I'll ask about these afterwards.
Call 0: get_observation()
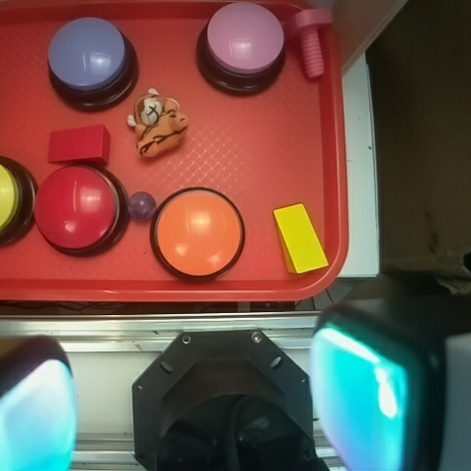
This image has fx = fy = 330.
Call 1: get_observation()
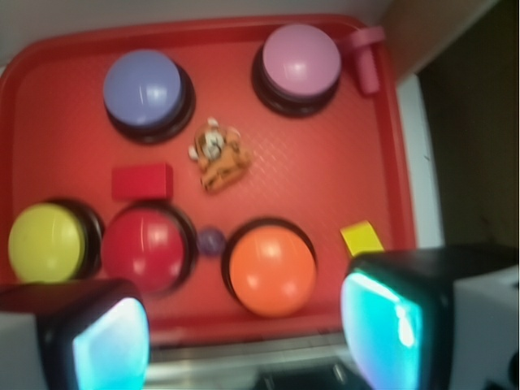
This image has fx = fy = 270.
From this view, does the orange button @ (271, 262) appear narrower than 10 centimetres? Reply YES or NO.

YES

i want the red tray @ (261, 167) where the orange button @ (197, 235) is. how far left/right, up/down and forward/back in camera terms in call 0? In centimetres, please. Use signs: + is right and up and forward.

-6.1, -6.5, -3.8

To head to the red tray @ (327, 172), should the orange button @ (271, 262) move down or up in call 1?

up

